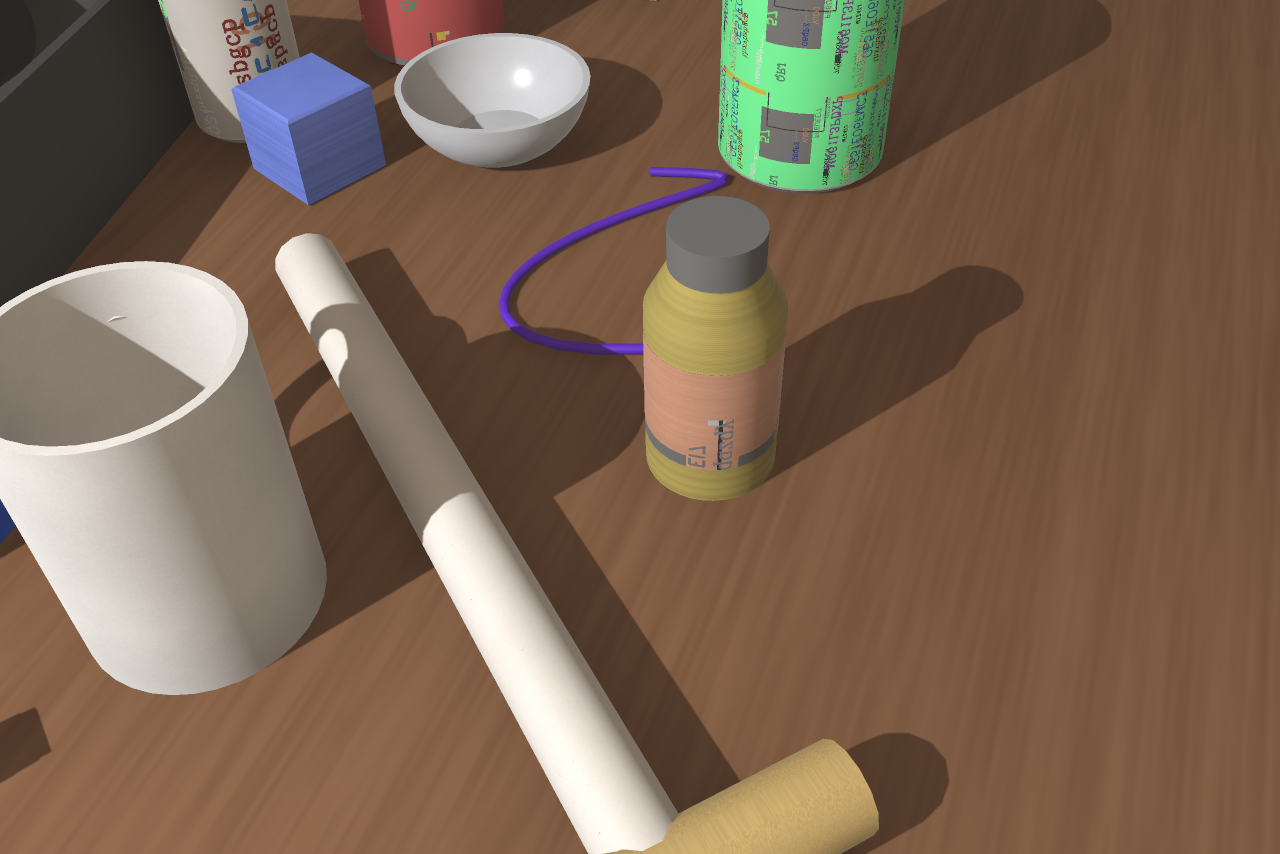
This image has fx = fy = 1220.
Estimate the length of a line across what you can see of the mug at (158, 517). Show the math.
Real size ≈ 12.4 cm
Edge pixels: (80, 271), (213, 689)
Size in the image = √((213 − 80)² + (689 − 271)²) = 439 px
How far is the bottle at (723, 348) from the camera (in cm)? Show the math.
Real size ≈ 4.3 cm
Edge pixels: (643, 348), (784, 348)
Size in the image = 784 − 643 = 141 px
Depth = focal length × real size / size in the image = 1220 × 4.3 / 141 = 37.2 cm
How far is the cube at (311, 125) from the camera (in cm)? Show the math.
Real size ≈ 5.8 cm
Edge pixels: (284, 64), (339, 189)
Size in the image = √((339 − 284)² + (189 − 64)²) = 137 px
Depth = focal length × real size / size in the image = 1220 × 5.8 / 137 = 51.6 cm
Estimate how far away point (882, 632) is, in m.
0.368
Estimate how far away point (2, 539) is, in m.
0.400
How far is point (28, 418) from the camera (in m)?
0.340
